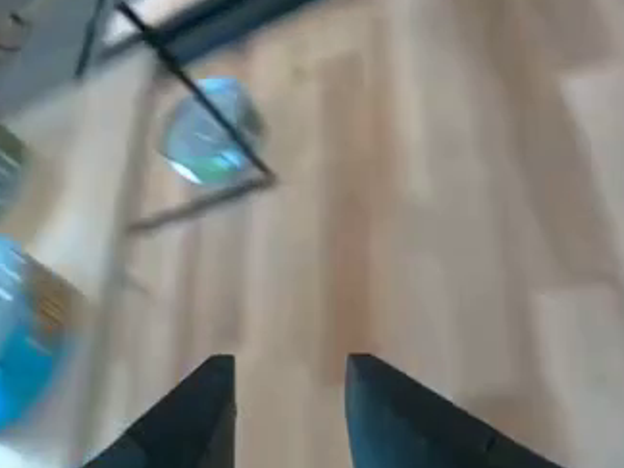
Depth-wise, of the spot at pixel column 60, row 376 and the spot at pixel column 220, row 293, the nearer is the spot at pixel column 60, row 376.
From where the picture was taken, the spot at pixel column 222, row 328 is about 42.6 centimeters away.
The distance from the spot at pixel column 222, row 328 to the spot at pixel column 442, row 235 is 15.8 centimeters.
